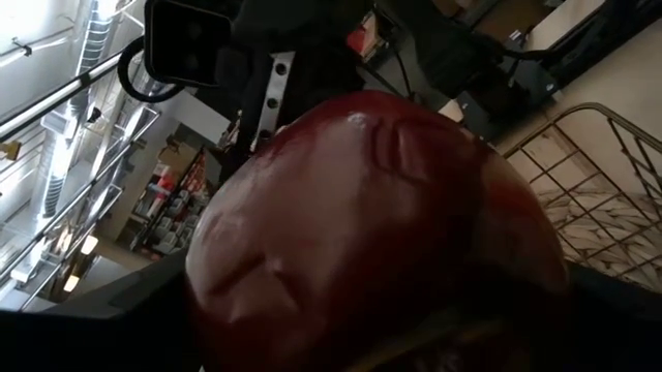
From the camera, how far is the basket at (614, 226)? Answer: around 29.7cm
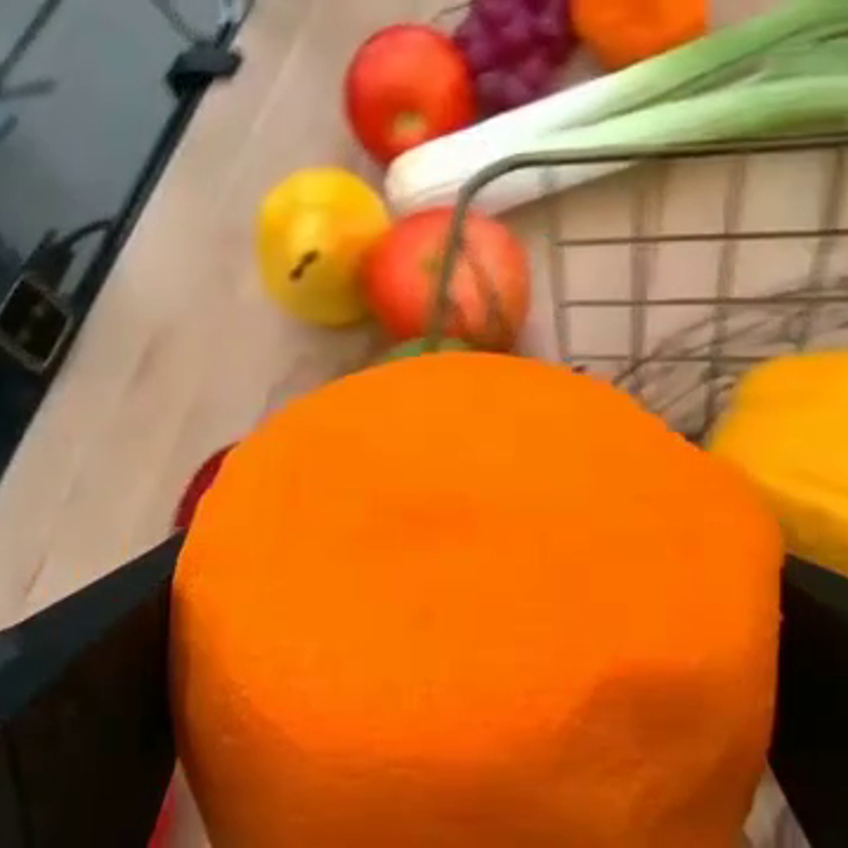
From the camera, how far is the orange at (478, 591)? Answer: around 7.3cm
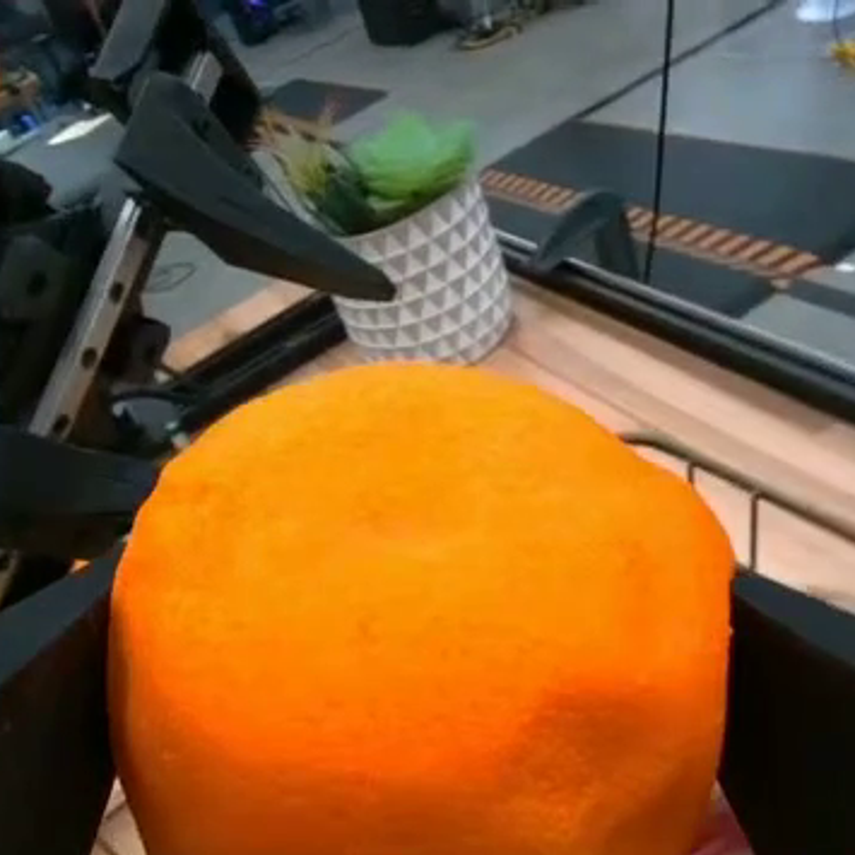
From the camera, how far is the orange? Answer: around 7.1cm
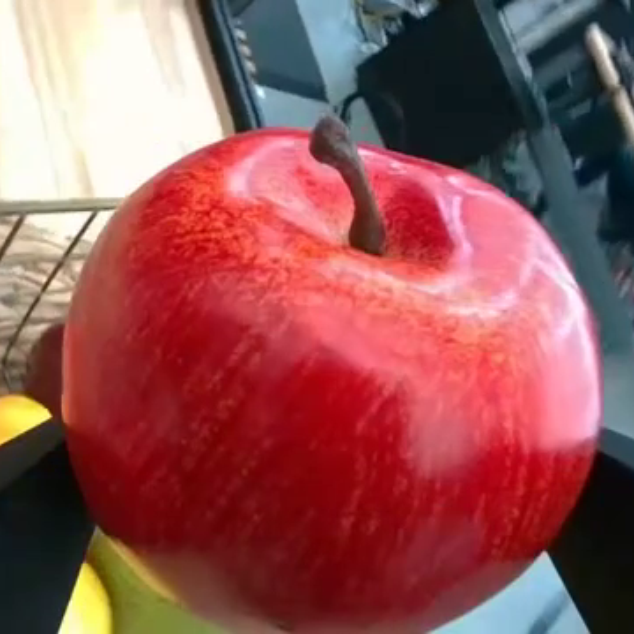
From the camera, how far is the lemon at (16, 414)? Answer: around 22.2cm
